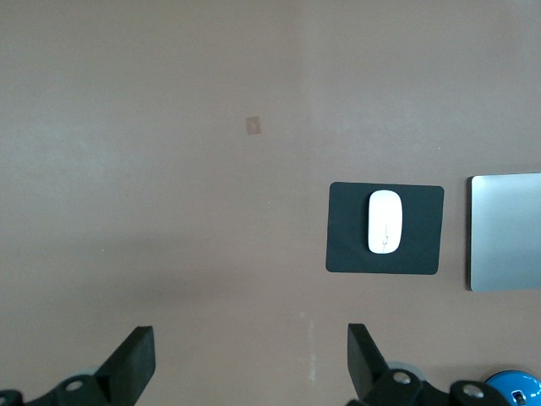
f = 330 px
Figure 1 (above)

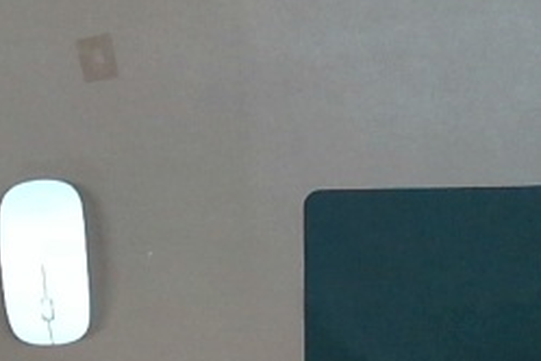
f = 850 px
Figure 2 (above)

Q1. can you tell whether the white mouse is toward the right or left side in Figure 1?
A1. right

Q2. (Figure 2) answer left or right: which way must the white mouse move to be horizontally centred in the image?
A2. right

